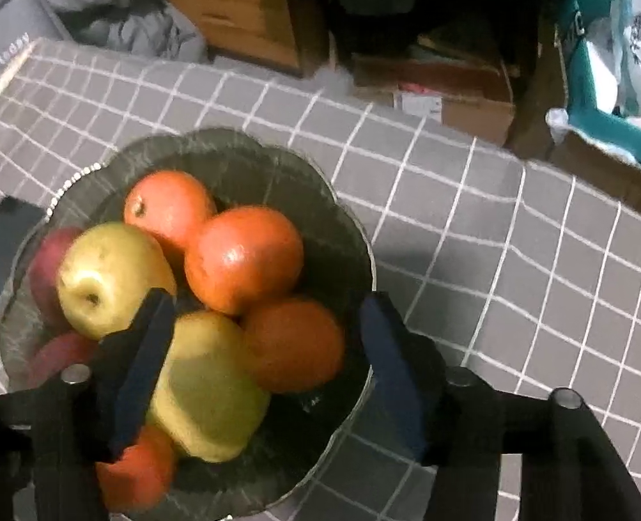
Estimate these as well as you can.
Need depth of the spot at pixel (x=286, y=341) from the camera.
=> About 175 millimetres.
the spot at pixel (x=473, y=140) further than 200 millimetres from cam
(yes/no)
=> Yes.
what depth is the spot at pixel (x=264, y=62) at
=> About 765 millimetres.
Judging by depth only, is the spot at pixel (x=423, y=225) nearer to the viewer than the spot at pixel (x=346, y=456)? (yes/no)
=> No.
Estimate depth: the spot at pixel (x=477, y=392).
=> About 77 millimetres.
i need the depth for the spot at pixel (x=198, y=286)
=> About 200 millimetres.
